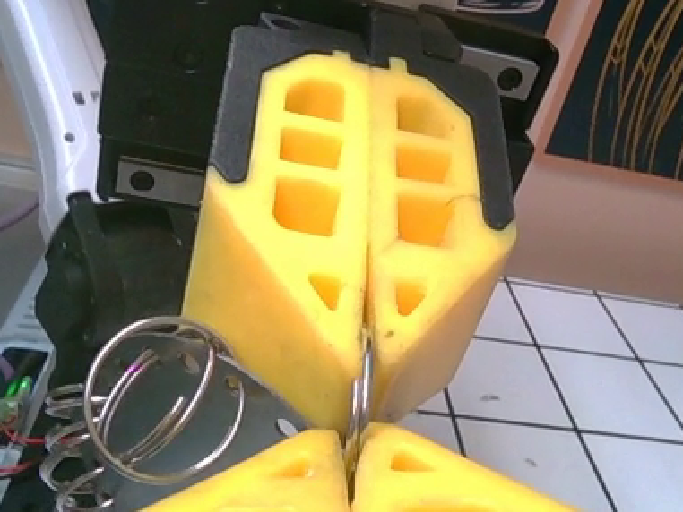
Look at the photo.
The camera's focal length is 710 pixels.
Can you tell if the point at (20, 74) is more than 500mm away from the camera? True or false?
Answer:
False
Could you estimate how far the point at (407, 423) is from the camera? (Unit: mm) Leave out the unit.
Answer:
512
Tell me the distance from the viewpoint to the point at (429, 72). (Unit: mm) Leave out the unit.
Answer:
134
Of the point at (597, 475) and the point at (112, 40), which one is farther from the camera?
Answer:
point at (597, 475)
